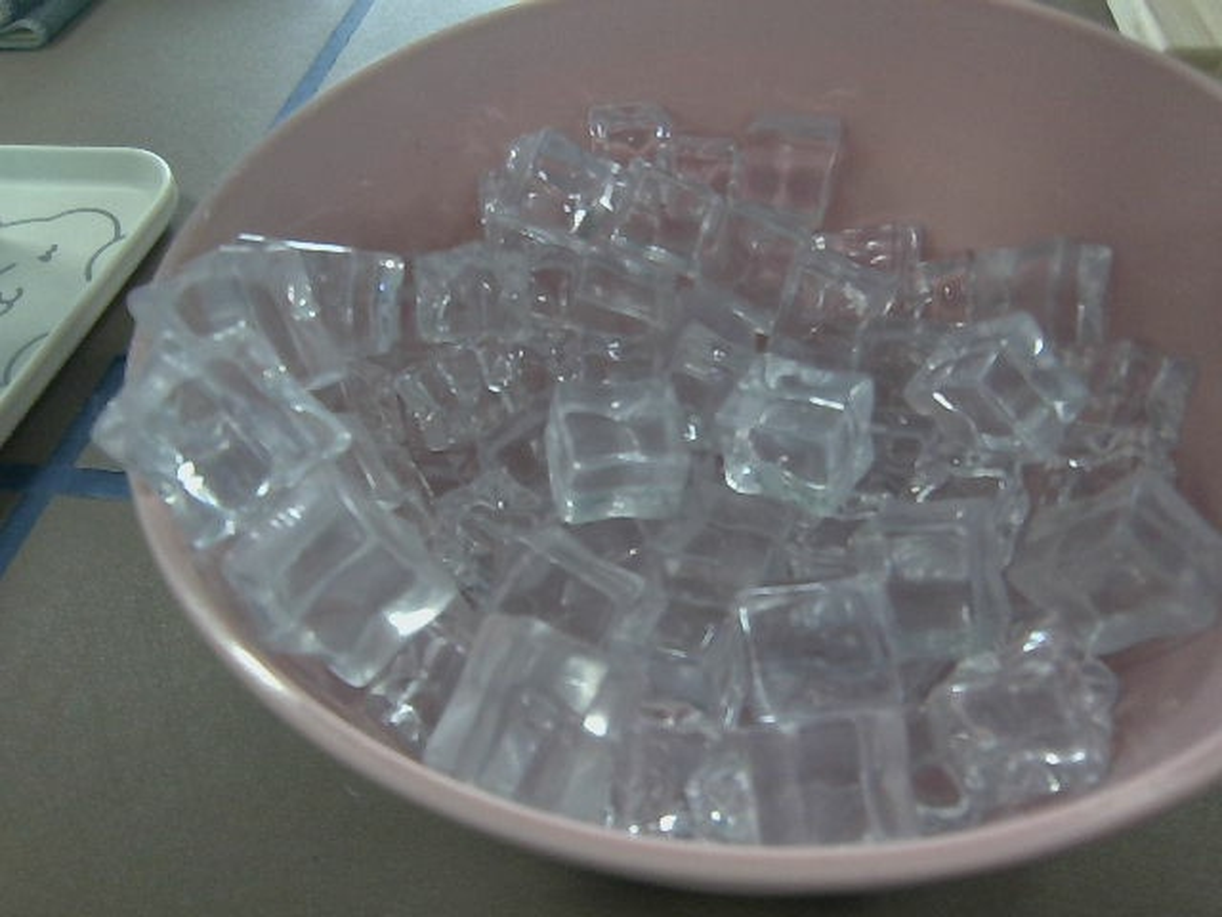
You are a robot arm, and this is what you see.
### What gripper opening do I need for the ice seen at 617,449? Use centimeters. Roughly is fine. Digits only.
3

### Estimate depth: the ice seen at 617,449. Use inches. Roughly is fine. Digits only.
7

